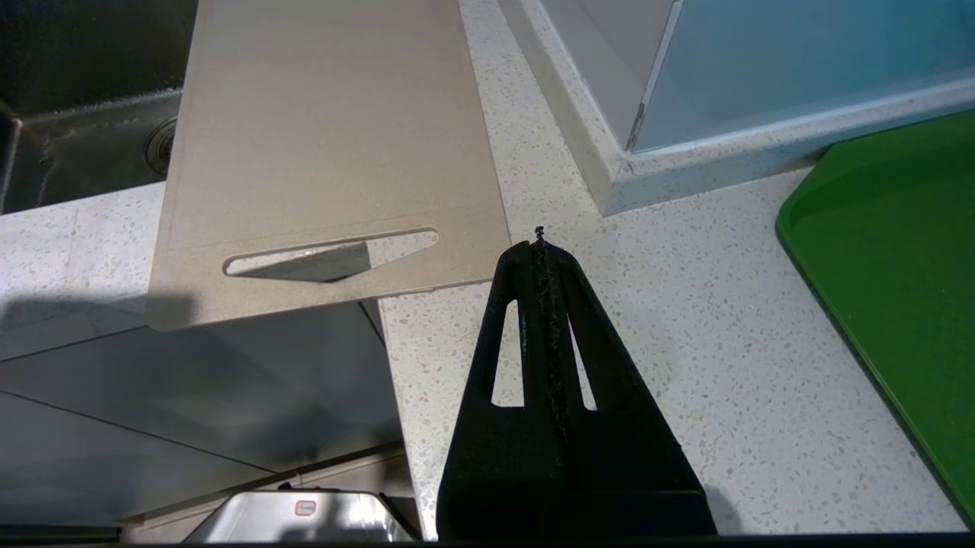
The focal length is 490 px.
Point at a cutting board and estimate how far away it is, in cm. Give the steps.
Pixel: (333, 149)
Edges: (170, 167), (482, 119)
Span in pixels = sqrt((482 - 170)^2 + (167 - 119)^2) = 316 px
Physical span: about 26.6 cm
Distance from the camera = focal length * physical span / span in pixels = 490 * 26.6 / 316 = 41.2 cm
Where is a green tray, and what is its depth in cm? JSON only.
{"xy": [874, 227], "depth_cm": 34.8}
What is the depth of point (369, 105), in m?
0.43
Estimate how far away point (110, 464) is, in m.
0.68
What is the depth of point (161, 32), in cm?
65.8
